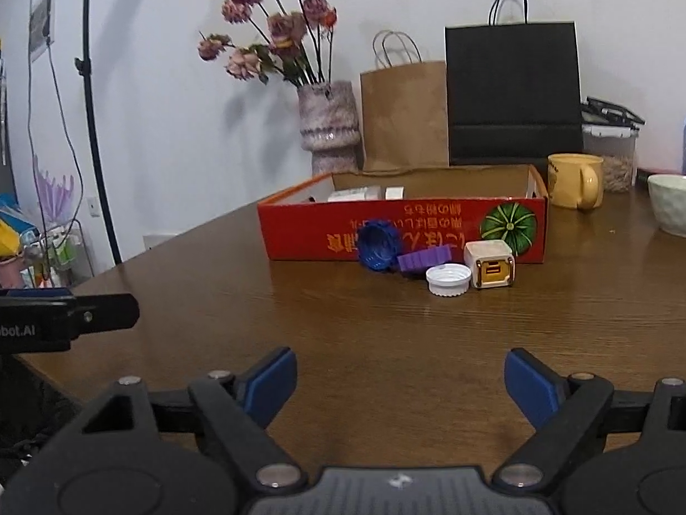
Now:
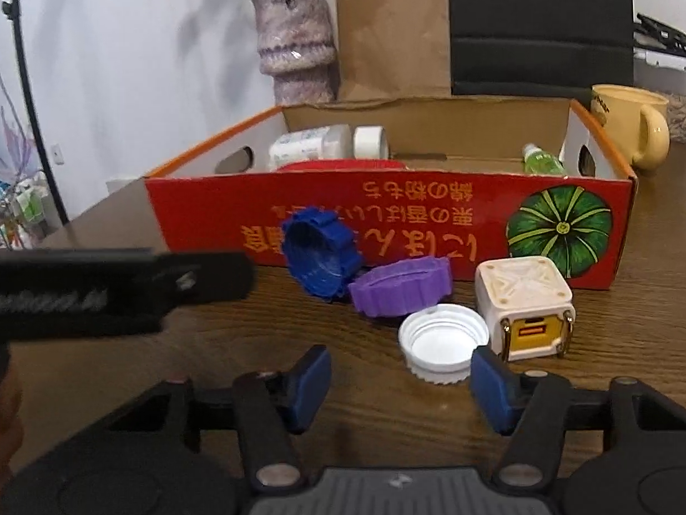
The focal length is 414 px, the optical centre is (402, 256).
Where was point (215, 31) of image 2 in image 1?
[258, 112]
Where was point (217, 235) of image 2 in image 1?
[309, 241]
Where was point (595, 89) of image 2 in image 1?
[550, 158]
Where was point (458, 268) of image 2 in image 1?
[454, 253]
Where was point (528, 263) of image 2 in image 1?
[490, 242]
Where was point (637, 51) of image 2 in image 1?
[584, 127]
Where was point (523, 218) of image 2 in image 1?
[488, 222]
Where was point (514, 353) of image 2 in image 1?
[485, 283]
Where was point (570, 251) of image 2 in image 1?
[516, 240]
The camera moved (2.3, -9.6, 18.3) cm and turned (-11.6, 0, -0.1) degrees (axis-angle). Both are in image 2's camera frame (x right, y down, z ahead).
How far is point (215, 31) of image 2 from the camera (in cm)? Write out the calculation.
Same point in image 1: (258, 112)
Lens distortion: too large to triangulate
Depth by eye: about 73.4 cm
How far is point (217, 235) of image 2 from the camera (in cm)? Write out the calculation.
Same point in image 1: (309, 241)
Lens distortion: too large to triangulate
Depth by eye: about 27.0 cm
